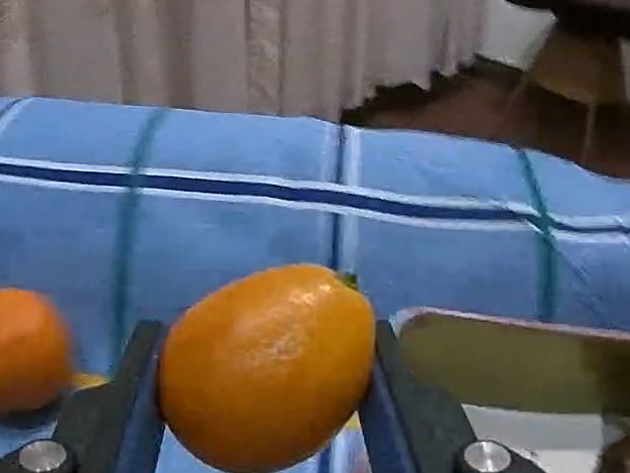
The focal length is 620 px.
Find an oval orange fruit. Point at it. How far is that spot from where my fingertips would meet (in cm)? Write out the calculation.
Where the fingertips would meet: pixel (262, 348), depth: about 12.9 cm
Oval orange fruit: pixel (264, 368), depth: about 9.0 cm
Ahead = object depth - fingertip depth = 9.0 - 12.9 = -3.9 cm
Right of the fingertips: about 0.0 cm
Down from the fingertips: about -0.8 cm
Straight-line distance = sqrt(ahead^2 + right^2 + down^2) = sqrt((-3.9)^2 + 0.0^2 + (-0.8)^2) = 4.0 cm
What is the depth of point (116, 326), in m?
0.225
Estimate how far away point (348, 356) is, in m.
0.095
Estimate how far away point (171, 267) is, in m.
0.225
